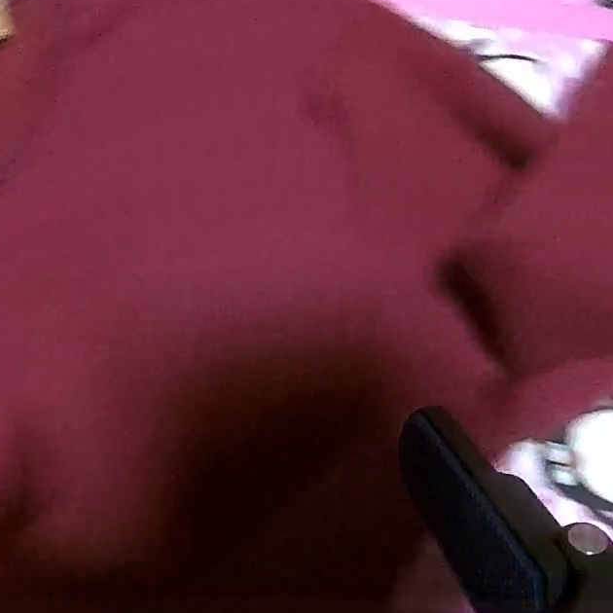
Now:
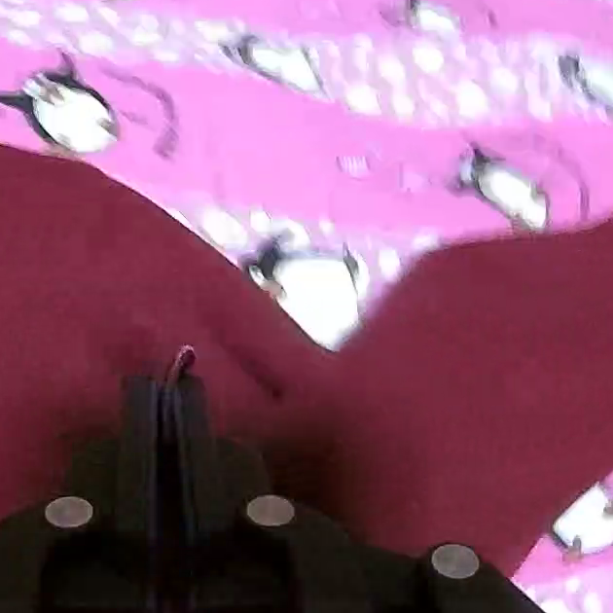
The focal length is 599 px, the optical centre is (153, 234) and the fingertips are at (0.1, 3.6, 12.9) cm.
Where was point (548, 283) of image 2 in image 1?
out of view
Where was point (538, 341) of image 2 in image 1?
out of view
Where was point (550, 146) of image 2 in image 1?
out of view
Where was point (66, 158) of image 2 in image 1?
out of view
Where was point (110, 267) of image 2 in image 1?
[357, 63]
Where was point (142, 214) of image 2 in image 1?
[377, 16]
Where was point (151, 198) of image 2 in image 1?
[380, 3]
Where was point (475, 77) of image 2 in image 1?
out of view
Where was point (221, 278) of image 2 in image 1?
[461, 65]
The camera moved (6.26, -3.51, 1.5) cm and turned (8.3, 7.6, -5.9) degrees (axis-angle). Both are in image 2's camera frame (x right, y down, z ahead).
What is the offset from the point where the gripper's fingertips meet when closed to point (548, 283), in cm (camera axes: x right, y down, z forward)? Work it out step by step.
Same point in image 1: out of view, so can't triangulate
Depth by eye ≈ 19.3 cm
Right of the camera ≈ 15.2 cm
Down from the camera ≈ 1.9 cm
Offset = (right, down, depth) - fingertips = (15.2, 1.9, 19.3) - (0.1, 3.6, 12.9) = (15.1, -1.7, 6.4) cm
Between the fingers? no
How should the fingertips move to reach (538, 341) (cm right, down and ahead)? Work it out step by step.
Same point in image 1: out of view, so can't triangulate
Depth by eye ≈ 18.0 cm
Right of the camera ≈ 13.8 cm
Down from the camera ≈ 3.8 cm
Offset = (right, down, depth) - fingertips = (13.8, 3.8, 18.0) - (0.1, 3.6, 12.9) = (13.7, 0.2, 5.1) cm
Between the fingers? no
